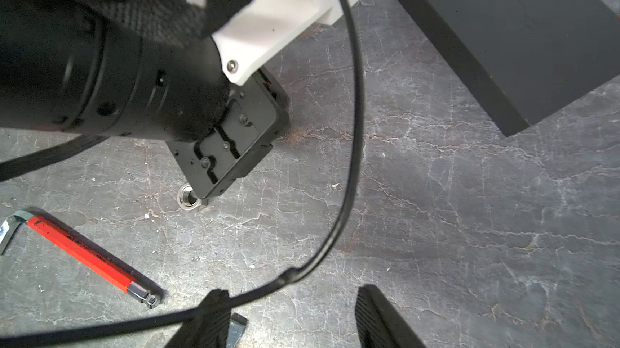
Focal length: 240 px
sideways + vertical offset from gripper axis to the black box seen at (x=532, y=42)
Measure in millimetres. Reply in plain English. Move the gripper 181 millimetres to the right and 87 millimetres up.
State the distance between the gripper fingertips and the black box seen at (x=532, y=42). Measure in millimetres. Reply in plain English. Around 248 millimetres, I'd say.
